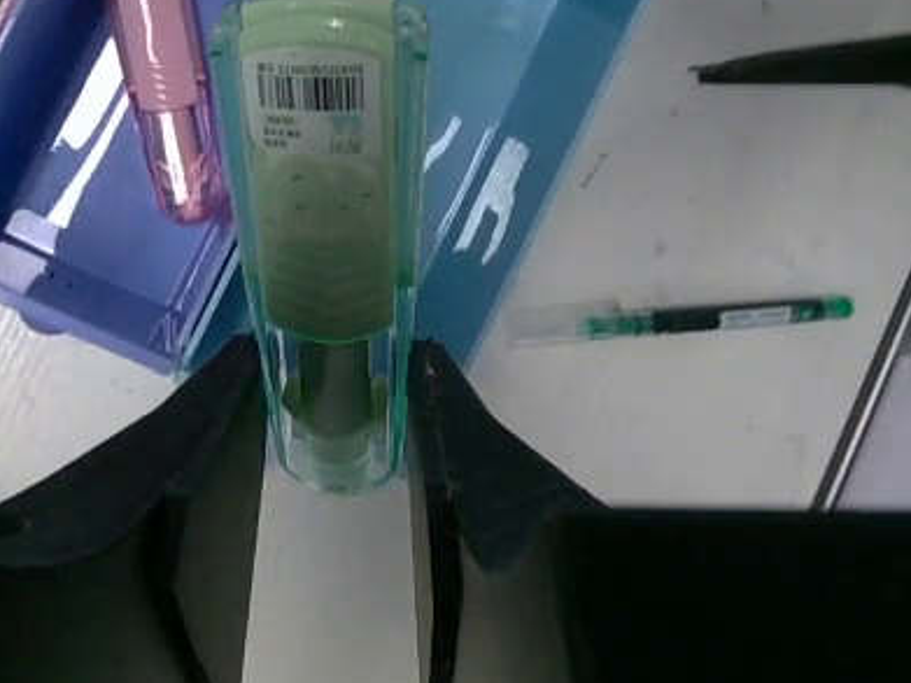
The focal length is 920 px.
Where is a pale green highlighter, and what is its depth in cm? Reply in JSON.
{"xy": [320, 54], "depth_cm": 10.3}
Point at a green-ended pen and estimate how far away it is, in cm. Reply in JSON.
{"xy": [599, 318], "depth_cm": 33.5}
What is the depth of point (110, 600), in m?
0.060
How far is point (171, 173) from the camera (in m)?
0.288
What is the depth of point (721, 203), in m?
0.346
